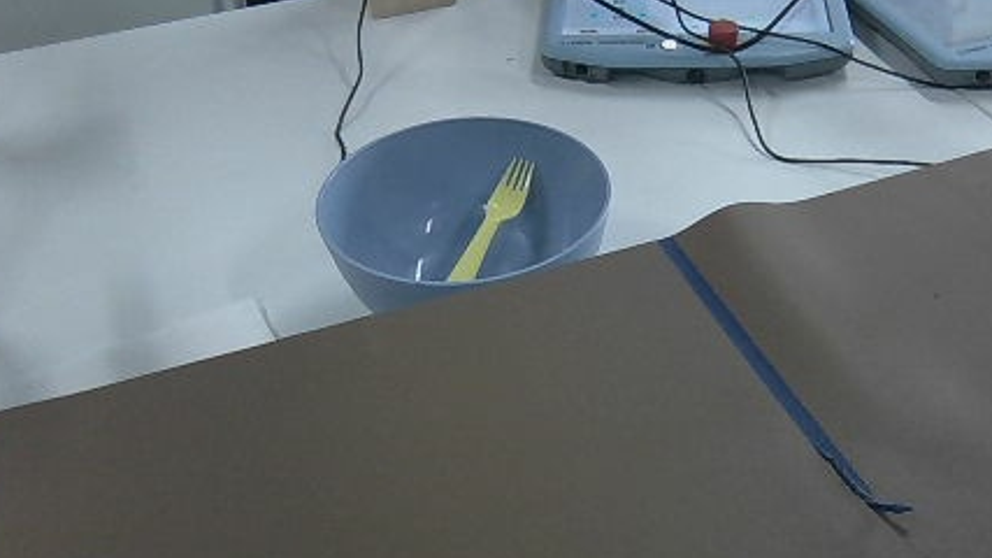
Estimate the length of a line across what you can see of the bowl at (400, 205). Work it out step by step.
Real size ≈ 19.3 cm
Edges: (323, 238), (602, 165)
Apparent size = √((602 - 323)² + (238 - 165)²) = 288 px
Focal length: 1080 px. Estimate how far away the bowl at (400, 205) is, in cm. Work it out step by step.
Distance from the camera = focal length · real size / apparent size = 1080 · 19.3 / 288 = 72.4 cm
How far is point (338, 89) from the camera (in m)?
1.015
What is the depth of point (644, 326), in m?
0.604
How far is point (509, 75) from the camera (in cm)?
103.0
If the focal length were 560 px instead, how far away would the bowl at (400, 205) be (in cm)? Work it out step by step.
Distance from the camera = focal length · real size / apparent size = 560 · 19.3 / 288 = 37.5 cm
